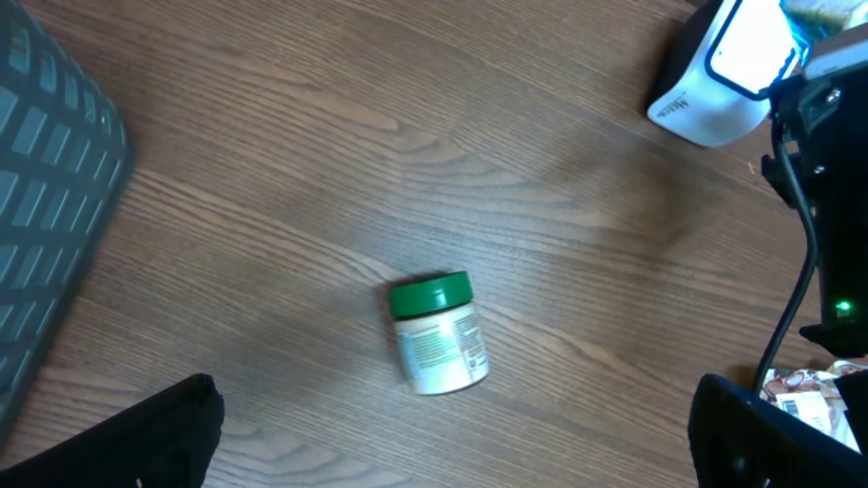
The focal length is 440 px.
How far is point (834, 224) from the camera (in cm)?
26.5
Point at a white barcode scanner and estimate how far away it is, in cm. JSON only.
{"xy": [734, 52], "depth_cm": 38.2}
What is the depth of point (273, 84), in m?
0.377
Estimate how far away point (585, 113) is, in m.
0.432
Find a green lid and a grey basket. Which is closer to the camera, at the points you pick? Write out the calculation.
Green lid: at (423, 297), depth ≈ 32.8 cm
Grey basket: at (64, 144), depth ≈ 24.9 cm
Compare the depths: 24.9 < 32.8
Closer: grey basket
